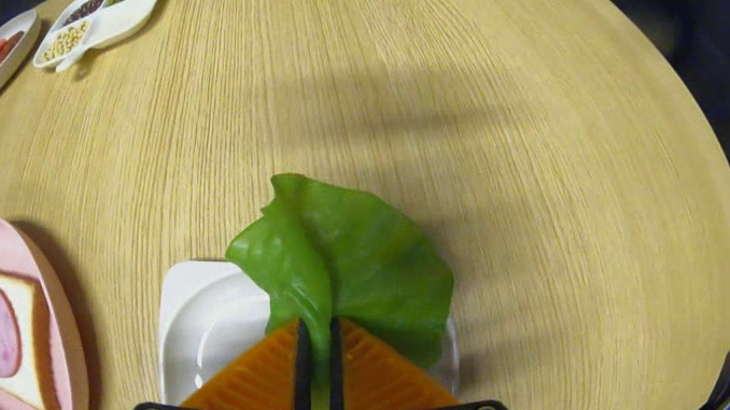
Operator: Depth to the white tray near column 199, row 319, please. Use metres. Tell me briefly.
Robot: Approximately 0.154 m.
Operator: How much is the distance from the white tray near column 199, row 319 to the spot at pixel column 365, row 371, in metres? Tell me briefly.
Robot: About 0.095 m.
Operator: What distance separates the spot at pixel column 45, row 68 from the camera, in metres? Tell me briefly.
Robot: Its depth is about 0.231 m.
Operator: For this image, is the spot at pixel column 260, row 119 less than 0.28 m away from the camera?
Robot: yep
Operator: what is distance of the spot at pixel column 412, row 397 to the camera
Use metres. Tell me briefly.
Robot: About 0.089 m.
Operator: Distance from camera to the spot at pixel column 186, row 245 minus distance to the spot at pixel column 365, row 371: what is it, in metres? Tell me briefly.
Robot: Looks like 0.067 m.
